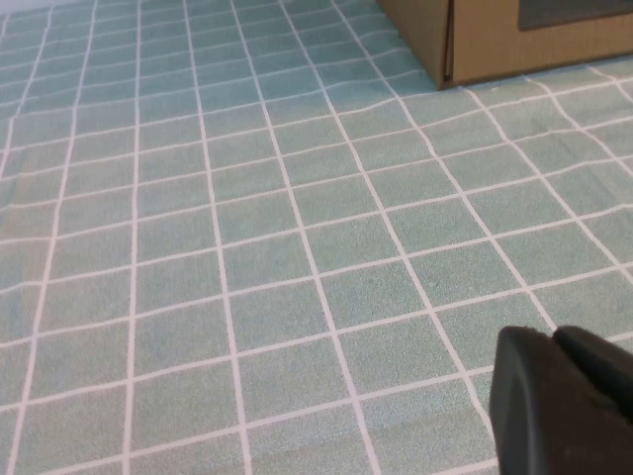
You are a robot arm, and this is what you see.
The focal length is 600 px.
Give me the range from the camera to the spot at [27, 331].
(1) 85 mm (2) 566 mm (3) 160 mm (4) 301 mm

(4)

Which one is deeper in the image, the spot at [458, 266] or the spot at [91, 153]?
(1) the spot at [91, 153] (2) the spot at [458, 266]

(1)

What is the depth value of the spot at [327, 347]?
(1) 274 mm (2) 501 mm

(1)

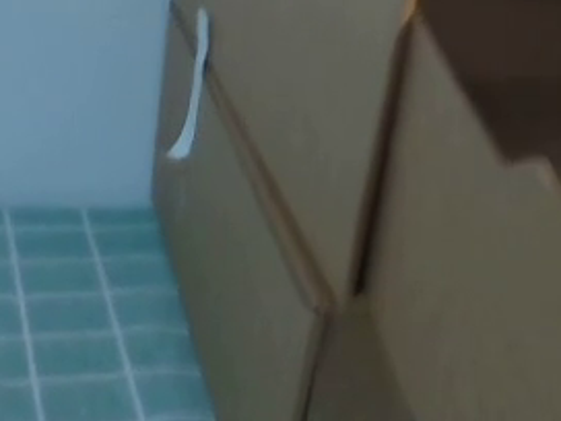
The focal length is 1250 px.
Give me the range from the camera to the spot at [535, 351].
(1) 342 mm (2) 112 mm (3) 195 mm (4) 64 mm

(1)

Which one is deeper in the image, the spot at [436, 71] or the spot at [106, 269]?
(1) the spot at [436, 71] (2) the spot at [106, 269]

(2)

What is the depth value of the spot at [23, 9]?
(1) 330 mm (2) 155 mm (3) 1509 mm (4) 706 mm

(4)

